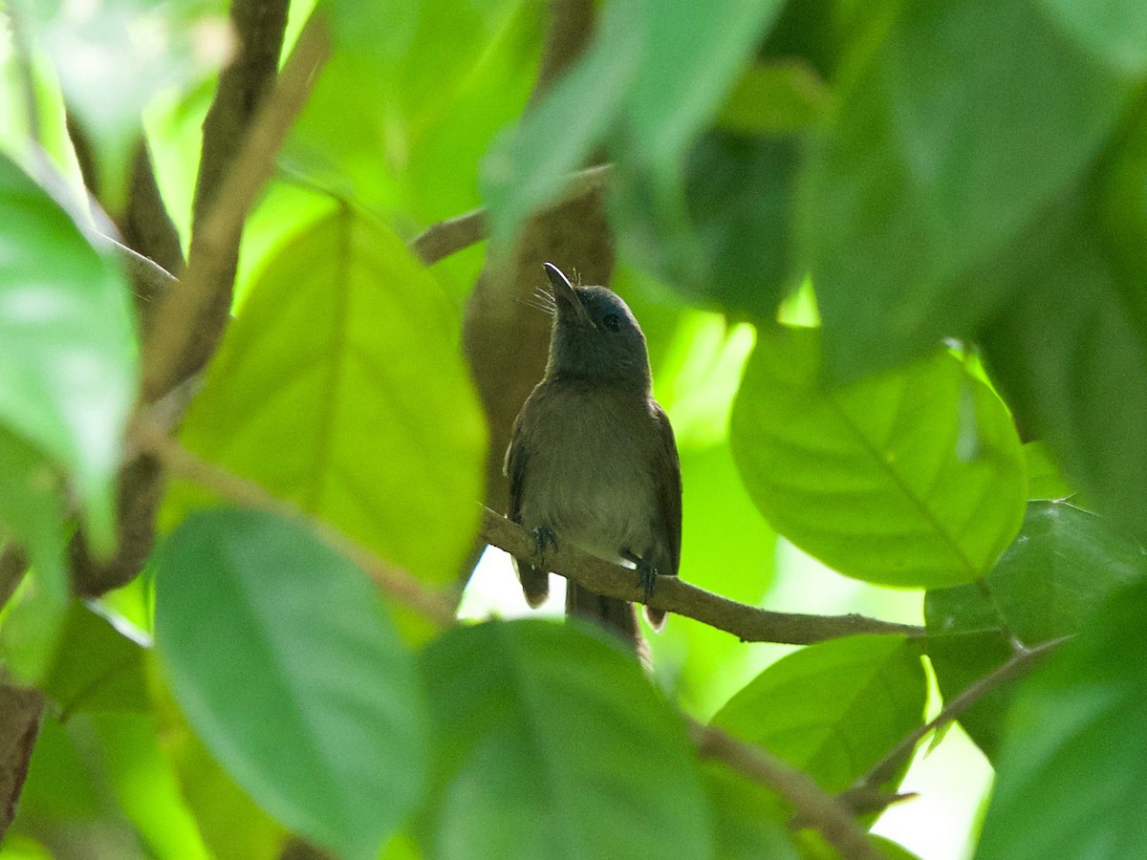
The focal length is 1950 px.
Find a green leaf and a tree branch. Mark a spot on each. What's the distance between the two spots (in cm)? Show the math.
Green leaf: pixel (350, 397), depth ≈ 53.1 cm
Tree branch: pixel (684, 595), depth ≈ 71.7 cm
Gap in the image plane ≈ 12.3 cm
Depth gap = 71.7 − 53.1 = 18.6 cm
Straight-line distance = √(gap in the image plane² + depth gap²) = √(12.3² + 18.6²) = 22.3 cm
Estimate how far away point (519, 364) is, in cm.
83.3
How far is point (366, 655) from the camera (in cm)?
49.3
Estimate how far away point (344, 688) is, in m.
0.492
